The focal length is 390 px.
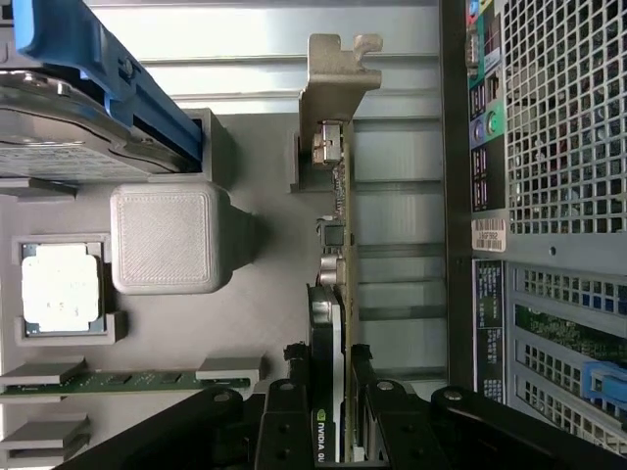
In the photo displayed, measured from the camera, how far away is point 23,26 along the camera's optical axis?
0.076 metres

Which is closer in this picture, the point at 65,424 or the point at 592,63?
the point at 592,63

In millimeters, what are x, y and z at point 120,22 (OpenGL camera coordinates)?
(-121, 137, -240)

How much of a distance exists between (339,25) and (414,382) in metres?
0.232

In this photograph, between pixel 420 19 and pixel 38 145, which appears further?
pixel 420 19

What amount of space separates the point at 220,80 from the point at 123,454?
220 mm

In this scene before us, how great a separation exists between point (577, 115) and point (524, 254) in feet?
0.208

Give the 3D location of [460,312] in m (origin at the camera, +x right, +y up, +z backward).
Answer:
(0.089, -0.044, -0.229)

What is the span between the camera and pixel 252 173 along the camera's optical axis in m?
0.238

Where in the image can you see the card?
(338,215)

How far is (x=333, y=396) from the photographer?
0.459ft

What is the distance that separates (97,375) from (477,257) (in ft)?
0.775

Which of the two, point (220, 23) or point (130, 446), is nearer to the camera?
point (130, 446)

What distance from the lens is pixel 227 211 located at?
111mm

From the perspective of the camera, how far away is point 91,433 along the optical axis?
0.236 metres

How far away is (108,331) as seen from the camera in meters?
0.224

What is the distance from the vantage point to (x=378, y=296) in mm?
246

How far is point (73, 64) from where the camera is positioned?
0.086 metres
